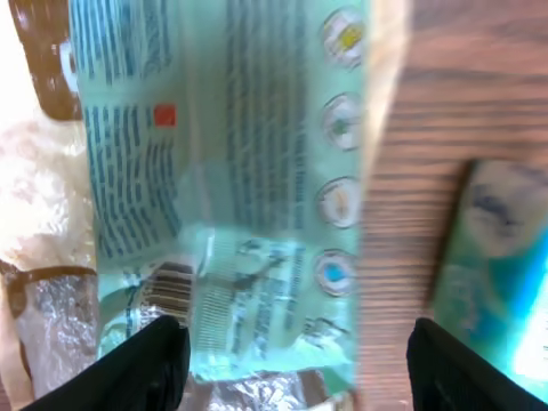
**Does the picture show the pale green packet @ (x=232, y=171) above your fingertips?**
Yes.

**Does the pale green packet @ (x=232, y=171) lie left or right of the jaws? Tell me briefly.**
Looks like left.

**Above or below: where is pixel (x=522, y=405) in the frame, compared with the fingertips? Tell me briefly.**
Pixel (x=522, y=405) appears below the fingertips in the frame.

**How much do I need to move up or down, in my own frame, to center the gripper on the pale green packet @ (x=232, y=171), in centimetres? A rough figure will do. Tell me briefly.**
Move 4 cm up.

